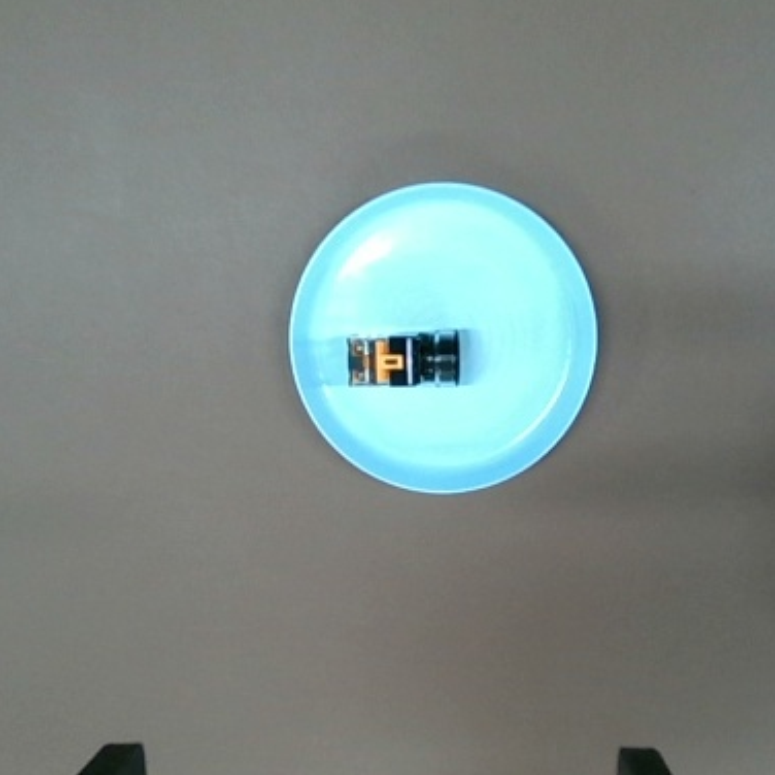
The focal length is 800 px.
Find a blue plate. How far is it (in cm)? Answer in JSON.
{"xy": [528, 409], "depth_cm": 50.4}
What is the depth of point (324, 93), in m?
0.464
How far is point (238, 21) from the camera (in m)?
0.455
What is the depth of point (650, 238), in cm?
47.8
